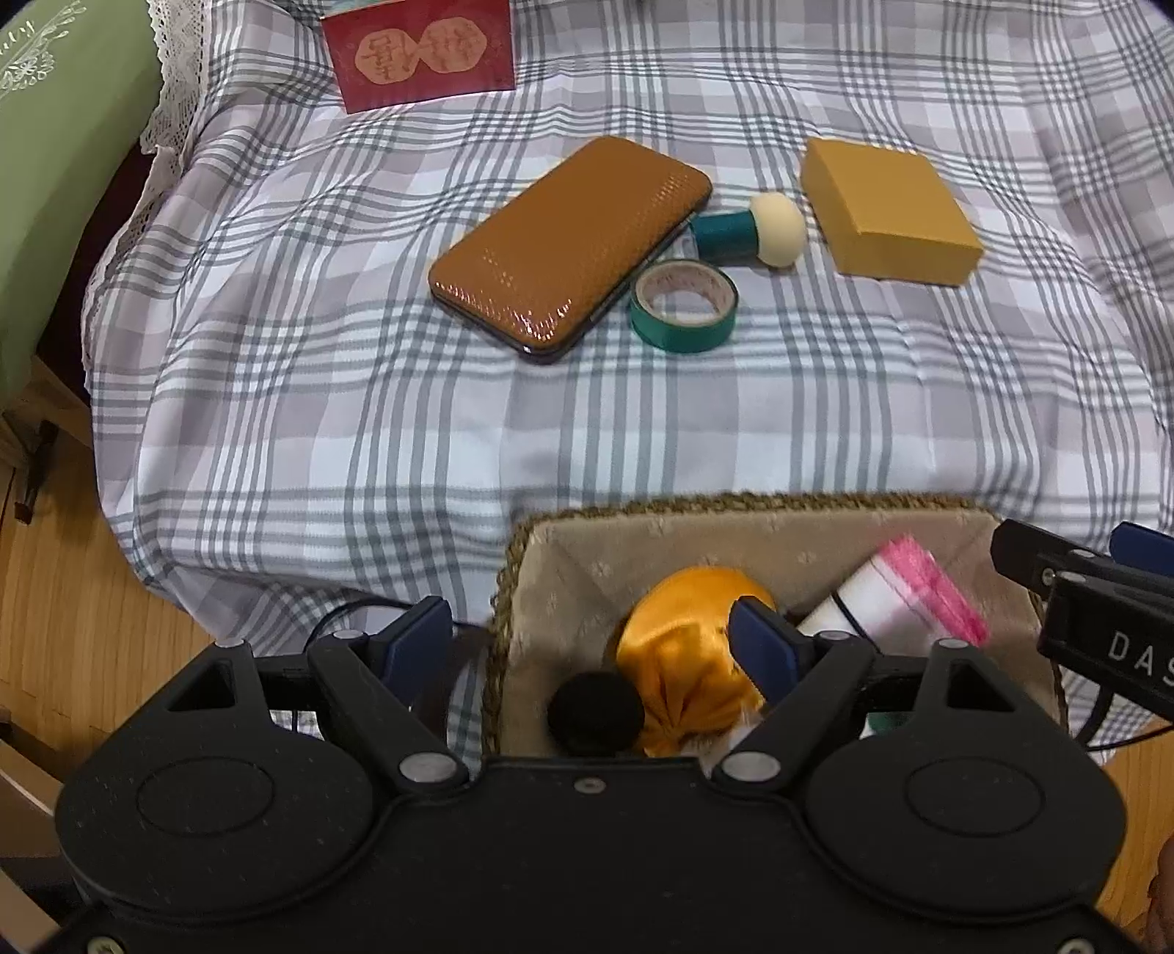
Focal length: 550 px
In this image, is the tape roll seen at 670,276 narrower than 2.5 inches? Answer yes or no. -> Yes
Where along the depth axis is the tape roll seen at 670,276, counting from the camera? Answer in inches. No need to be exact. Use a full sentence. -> Measured from the camera, the tape roll seen at 670,276 is 9 inches away.
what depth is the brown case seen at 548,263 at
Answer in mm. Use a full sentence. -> From the lens, the brown case seen at 548,263 is about 233 millimeters away.
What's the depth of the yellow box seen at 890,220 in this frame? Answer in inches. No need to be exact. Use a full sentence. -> Along the camera's viewing axis, the yellow box seen at 890,220 is 9 inches out.
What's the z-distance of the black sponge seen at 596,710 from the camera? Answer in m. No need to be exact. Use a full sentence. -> The black sponge seen at 596,710 lies at roughly 0.20 meters from the camera.
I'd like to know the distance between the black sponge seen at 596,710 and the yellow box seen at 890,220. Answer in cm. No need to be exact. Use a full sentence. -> The vector from the black sponge seen at 596,710 to the yellow box seen at 890,220 has a length of 27 centimeters.
